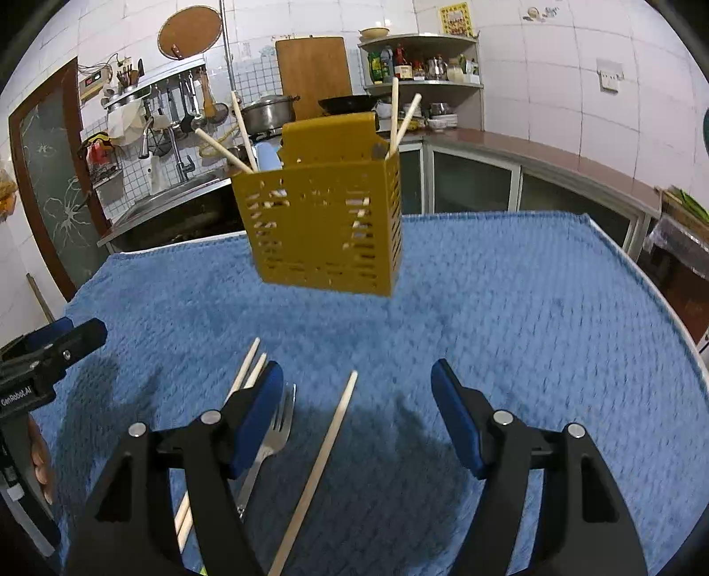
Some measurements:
Determine whether the spot at <237, 274> is positioned at a distance of less than 60 centimeters from the camera. (Y/N) Y
How far would I have to move to get from the spot at <237, 274> to the fork at pixel <273, 439> in a straight line? 23.0 centimeters
What's the straight distance from the yellow caddy at pixel <324, 231> over to the loose chopstick at pixel <326, 448>? 17.7 centimeters
how much farther is the spot at <422, 129> compared to the fork at pixel <273, 439> 115.0 centimeters
How far off is the spot at <368, 518> from whoever took this picture? 11.5 centimeters
